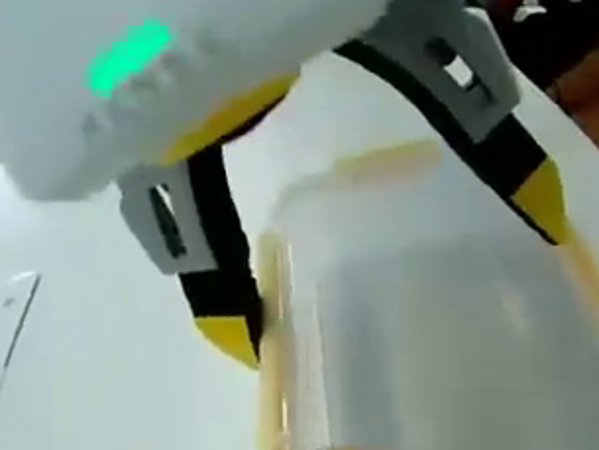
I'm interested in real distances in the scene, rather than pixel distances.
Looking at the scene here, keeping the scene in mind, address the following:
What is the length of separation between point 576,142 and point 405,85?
26.9 cm

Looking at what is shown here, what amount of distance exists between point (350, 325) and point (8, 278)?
0.41 meters

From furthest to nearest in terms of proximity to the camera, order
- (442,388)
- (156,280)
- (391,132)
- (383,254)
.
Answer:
(391,132) → (156,280) → (383,254) → (442,388)

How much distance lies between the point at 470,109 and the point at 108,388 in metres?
0.27

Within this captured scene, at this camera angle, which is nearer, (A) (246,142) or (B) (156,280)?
(B) (156,280)

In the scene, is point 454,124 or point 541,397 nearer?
point 454,124

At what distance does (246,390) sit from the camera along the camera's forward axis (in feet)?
0.72

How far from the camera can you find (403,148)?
33.6cm

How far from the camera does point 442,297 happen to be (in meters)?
0.23

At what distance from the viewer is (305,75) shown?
51.2 centimetres

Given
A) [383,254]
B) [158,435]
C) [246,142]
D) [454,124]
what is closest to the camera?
[454,124]

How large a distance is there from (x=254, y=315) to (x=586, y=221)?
0.23m

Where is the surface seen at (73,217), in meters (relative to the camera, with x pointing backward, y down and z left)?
(-0.437, -0.014, 0.265)

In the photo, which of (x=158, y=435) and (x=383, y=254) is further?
(x=383, y=254)

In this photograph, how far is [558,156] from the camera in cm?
28.2

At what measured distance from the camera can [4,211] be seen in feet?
1.80

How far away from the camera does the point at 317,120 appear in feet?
1.36

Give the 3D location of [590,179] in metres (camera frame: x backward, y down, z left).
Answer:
(-0.255, -0.039, -0.217)

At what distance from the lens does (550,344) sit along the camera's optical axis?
184mm

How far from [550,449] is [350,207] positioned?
212 millimetres

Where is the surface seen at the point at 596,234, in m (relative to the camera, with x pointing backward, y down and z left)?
(-0.221, 0.002, -0.193)

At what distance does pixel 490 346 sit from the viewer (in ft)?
0.64

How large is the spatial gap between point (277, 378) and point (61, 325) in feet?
0.84
